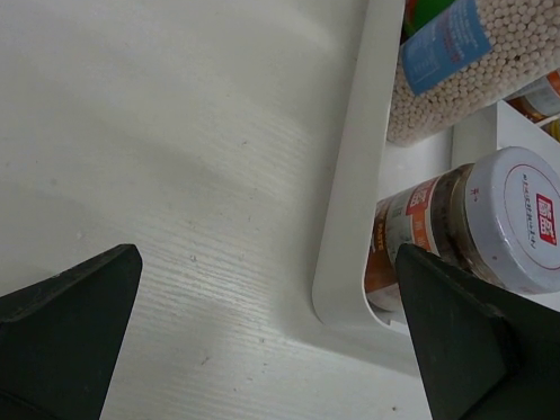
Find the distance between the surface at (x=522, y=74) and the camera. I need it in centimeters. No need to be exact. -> 21 centimetres or so.
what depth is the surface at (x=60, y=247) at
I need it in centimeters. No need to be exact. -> 18 centimetres or so.
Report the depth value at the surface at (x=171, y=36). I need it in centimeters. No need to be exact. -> The surface at (x=171, y=36) sits about 23 centimetres away.
